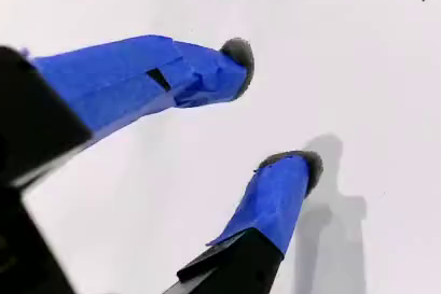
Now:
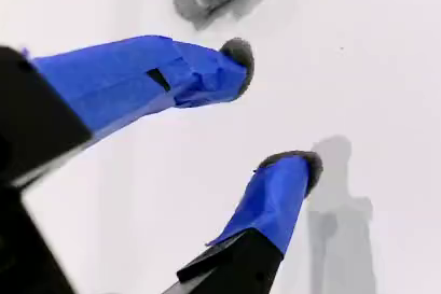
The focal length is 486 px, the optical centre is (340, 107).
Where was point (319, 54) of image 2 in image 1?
[401, 2]
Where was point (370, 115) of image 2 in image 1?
out of view
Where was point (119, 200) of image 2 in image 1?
[161, 122]
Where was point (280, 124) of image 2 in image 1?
[346, 74]
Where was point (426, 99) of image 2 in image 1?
out of view
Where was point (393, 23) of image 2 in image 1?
out of view
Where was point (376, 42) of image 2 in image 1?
out of view
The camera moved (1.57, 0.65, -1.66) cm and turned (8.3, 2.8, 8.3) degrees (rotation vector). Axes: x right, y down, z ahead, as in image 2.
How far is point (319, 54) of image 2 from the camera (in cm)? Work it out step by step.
In image 1: (401, 2)
Lens distortion: small
Corrected for the turn = (401, 2) rotated by (-8.3, -2.8, -8.3) degrees = (366, 68)
Disparity in x = 366 - 319 = 47 px
Pixels from centre = 366 - 340 = 26 px
Depth = (focal length * move right - pixels from centre * move ahead) / disparity = (486 * 1.57 - 26 * (-1.66)) / 47 = (763.02 - (-43.16)) / 47 = 806.18 / 47 = 17.2 cm
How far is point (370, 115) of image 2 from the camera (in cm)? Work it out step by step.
In image 1: out of view, so can't triangulate
Estimated depth ~ 15.2 cm
